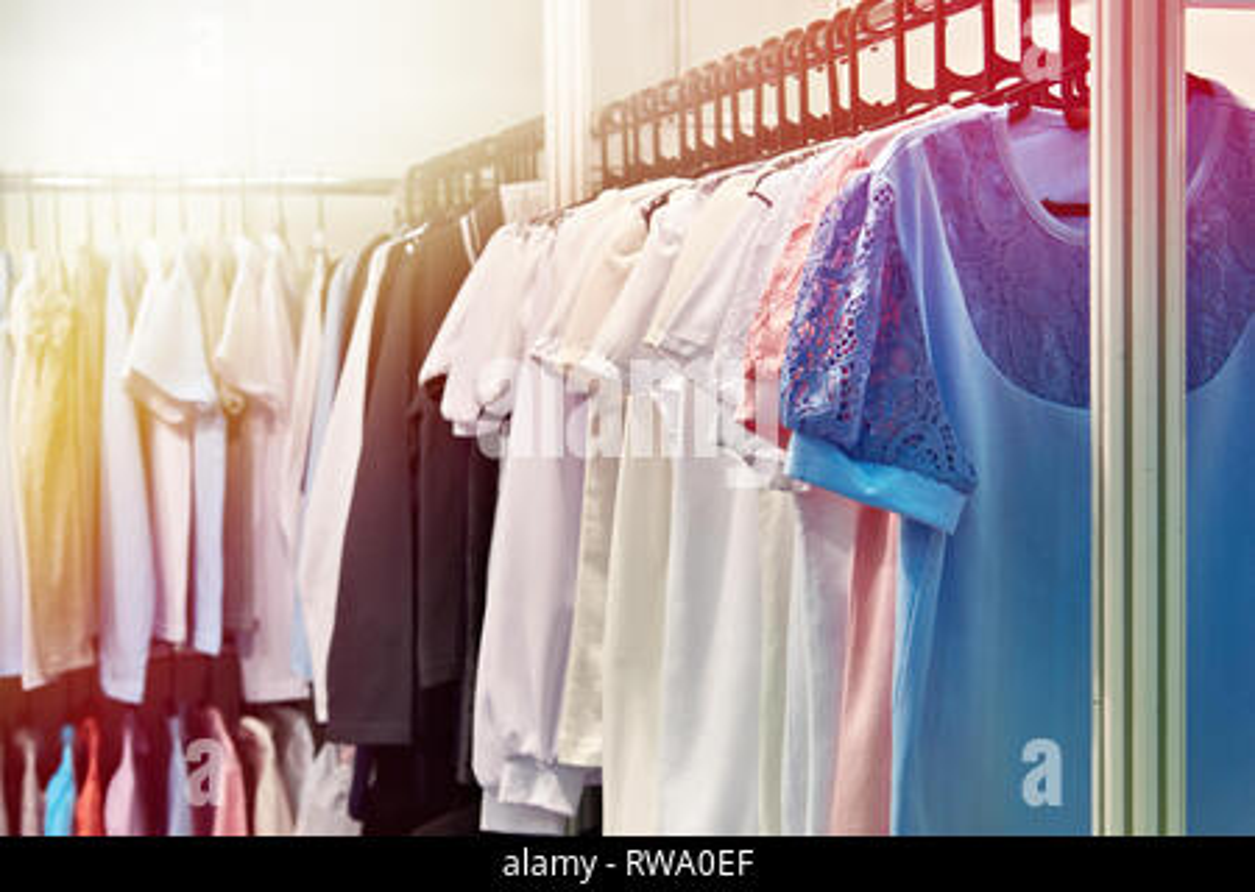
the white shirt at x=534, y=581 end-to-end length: 0.66 meters
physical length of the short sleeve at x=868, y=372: 0.25 meters
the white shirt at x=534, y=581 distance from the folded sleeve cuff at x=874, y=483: 0.72 meters
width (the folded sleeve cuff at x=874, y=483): 0.03 meters
